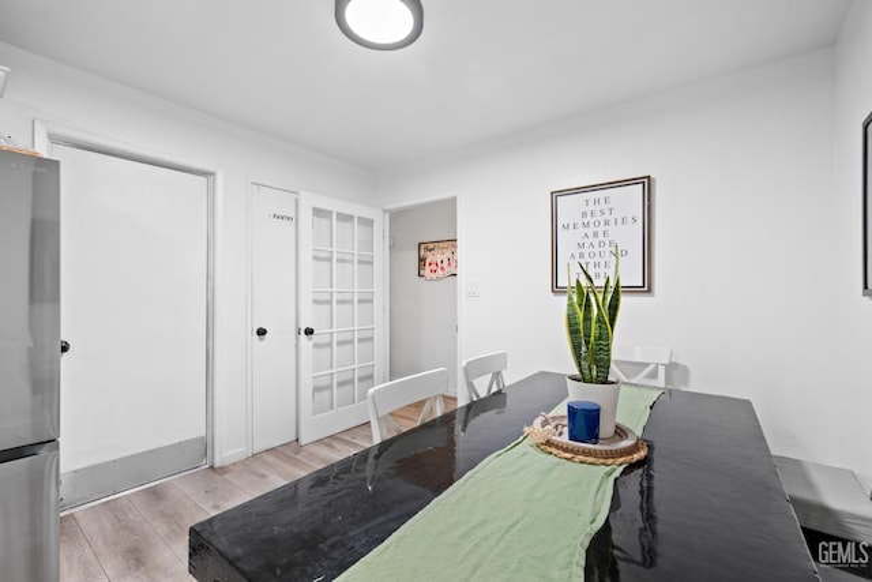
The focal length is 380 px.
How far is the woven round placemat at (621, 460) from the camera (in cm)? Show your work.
Endpoints: (538, 448), (648, 447)
Real size: about 29.6 cm
Size in pixels = sqrt((648 - 538)^2 + (448 - 447)^2) = 110 px
Distance = focal length * real size / size in pixels = 380 * 29.6 / 110 = 102.3 cm
